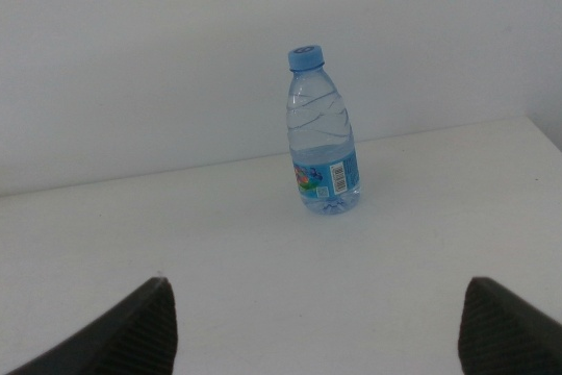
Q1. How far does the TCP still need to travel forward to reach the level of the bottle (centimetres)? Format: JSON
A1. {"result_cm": 34.4}

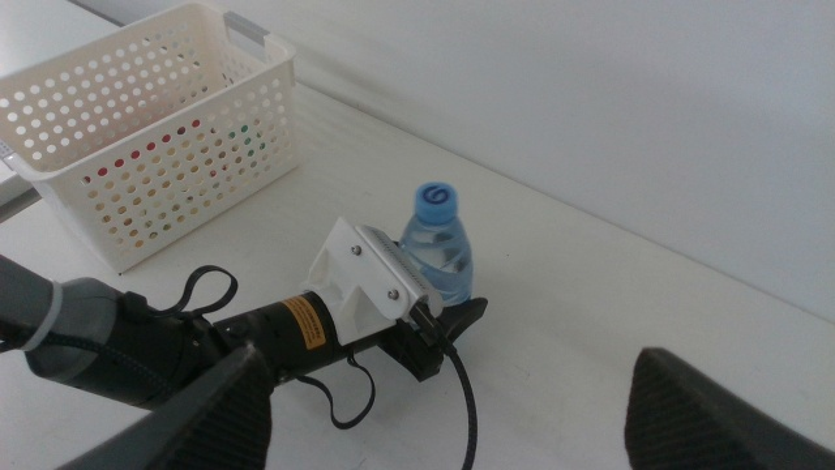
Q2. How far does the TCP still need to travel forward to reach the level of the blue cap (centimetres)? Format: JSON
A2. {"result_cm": 30.5}

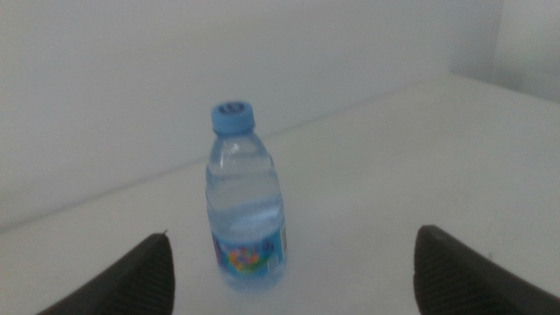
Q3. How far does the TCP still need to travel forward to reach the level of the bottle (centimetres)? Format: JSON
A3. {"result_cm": 17.8}

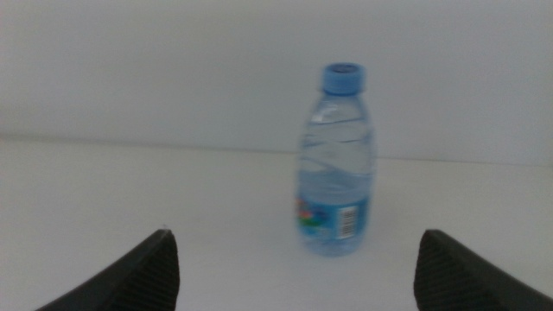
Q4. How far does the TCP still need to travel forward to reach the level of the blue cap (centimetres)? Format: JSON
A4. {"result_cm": 20.2}

